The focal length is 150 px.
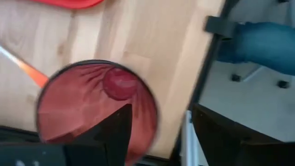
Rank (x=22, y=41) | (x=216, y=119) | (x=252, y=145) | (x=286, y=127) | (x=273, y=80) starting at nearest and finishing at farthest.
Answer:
(x=252, y=145), (x=216, y=119), (x=22, y=41), (x=273, y=80), (x=286, y=127)

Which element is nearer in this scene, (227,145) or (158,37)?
(227,145)

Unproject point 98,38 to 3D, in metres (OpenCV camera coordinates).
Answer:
(-0.085, -0.078, 0.252)

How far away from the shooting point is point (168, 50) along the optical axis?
0.871ft

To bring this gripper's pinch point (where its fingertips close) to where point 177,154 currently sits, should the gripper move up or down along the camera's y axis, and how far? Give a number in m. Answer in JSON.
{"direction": "down", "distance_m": 0.131}

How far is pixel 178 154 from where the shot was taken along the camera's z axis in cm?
31.9

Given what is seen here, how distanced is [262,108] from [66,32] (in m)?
1.40

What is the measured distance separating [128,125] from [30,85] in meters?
0.26

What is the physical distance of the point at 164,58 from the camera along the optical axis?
0.880 feet

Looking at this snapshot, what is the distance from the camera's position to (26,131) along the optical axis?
0.28 m

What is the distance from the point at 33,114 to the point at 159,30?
10.88 inches

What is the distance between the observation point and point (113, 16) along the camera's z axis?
0.25m

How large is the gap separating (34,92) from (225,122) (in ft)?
1.01

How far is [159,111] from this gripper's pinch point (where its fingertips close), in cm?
18.5

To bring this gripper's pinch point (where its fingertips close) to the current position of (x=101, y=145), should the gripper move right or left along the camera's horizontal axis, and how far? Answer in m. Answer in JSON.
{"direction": "left", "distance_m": 0.027}

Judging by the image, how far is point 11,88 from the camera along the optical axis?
0.851 feet

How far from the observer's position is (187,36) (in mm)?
262

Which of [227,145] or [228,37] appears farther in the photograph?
[228,37]

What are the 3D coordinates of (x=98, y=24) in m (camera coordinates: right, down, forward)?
(-0.084, -0.100, 0.247)

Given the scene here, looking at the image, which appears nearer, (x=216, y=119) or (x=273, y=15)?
(x=216, y=119)

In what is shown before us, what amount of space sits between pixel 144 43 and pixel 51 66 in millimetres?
166

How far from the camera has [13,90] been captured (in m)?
0.26

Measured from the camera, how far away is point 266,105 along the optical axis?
115.8 centimetres

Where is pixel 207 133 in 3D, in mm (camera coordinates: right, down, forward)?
(32, 27, 82)

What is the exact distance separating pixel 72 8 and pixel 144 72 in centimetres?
14.9

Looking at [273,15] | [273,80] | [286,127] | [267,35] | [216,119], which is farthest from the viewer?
[286,127]

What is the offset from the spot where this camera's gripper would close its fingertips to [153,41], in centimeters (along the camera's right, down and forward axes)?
(-0.2, -9.4, 15.0)
